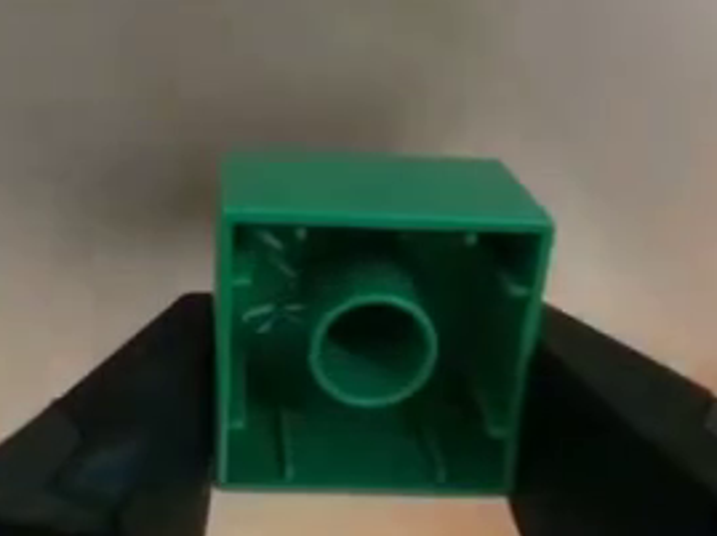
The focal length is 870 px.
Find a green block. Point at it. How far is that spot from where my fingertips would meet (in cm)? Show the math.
Where the fingertips would meet: at (345, 342), depth ≈ 10.9 cm
Green block: at (419, 252), depth ≈ 9.6 cm
Ahead = object depth − fingertip depth = 9.6 − 10.9 = -1.3 cm
Right of the fingertips ≈ 0.7 cm
Down from the fingertips ≈ -1.2 cm
Straight-line distance = √(ahead² + right² + down²) = √((-1.3)² + 0.7² + (-1.2)²) = 1.9 cm
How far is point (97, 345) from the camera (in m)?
0.136
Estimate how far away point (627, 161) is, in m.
0.116
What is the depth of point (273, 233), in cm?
9.3
